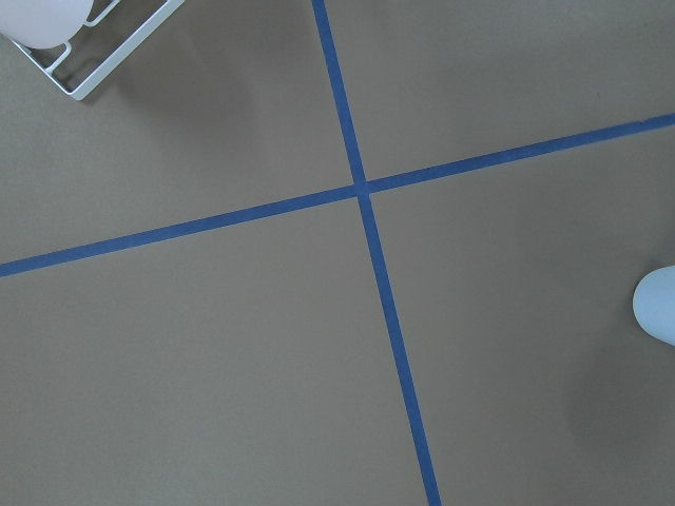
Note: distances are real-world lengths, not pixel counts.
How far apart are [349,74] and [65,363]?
322 millimetres

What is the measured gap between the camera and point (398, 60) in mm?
395

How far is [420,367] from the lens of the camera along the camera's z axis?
0.391 metres

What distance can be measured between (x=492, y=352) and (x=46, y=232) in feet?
1.204

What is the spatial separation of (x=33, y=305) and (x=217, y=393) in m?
0.162

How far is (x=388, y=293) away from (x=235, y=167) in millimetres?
159

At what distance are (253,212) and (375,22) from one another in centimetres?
18.2

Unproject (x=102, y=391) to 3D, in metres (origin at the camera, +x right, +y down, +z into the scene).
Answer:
(-0.186, 0.107, 0.387)

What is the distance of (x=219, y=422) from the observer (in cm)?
38.8

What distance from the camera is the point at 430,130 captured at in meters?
0.394

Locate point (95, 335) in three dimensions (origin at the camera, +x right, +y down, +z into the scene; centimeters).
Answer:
(-19.2, 6.3, 38.8)

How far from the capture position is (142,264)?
0.389 meters

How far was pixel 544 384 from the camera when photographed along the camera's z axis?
1.284ft

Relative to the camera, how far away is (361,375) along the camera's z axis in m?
0.390

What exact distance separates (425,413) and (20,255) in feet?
1.134

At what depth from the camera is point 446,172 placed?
1.290ft

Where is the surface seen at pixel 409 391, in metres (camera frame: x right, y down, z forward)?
(0.057, 0.108, 0.390)

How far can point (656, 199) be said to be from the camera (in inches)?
15.55
